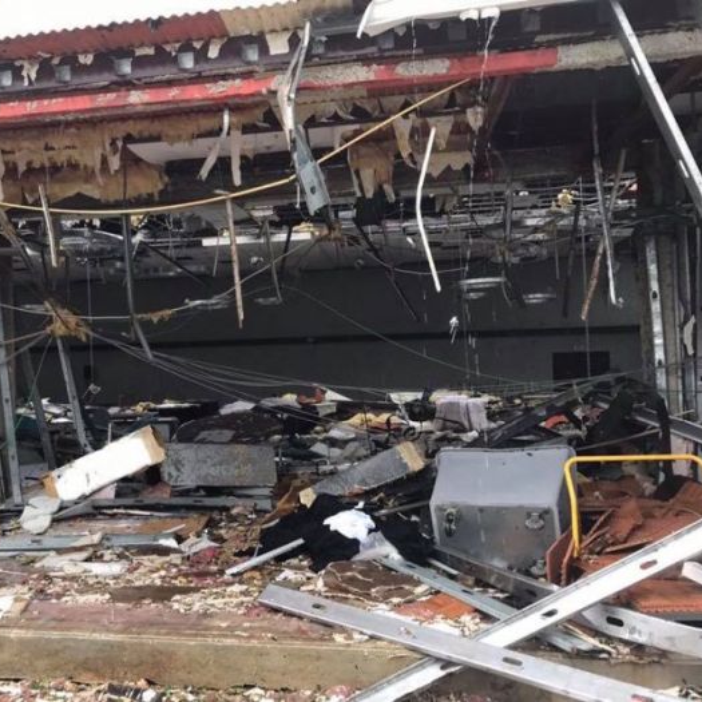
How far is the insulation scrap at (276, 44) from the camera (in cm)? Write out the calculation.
Edge pixels: (264, 36), (290, 36)
True size ≈ 14.0 cm
Size in pixels = 290 − 264 = 26 px
Focal length ≈ 700 px
Distance from the camera = focal length × true size ÷ size in pixels = 700 × 14.0 ÷ 26 = 376.9 cm
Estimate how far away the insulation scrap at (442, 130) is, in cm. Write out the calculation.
Edge pixels: (440, 116), (440, 150)
True size ≈ 24.5 cm
Size in pixels = 150 − 116 = 34 px
Distance from the camera = focal length × true size ÷ size in pixels = 700 × 24.5 ÷ 34 = 504.4 cm
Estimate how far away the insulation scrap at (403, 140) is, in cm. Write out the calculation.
Edge pixels: (405, 117), (407, 163)
True size ≈ 32.8 cm
Size in pixels = √((407 − 405)² + (163 − 117)²) = 46 px
Distance from the camera = focal length × true size ÷ size in pixels = 700 × 32.8 ÷ 46 = 499.1 cm
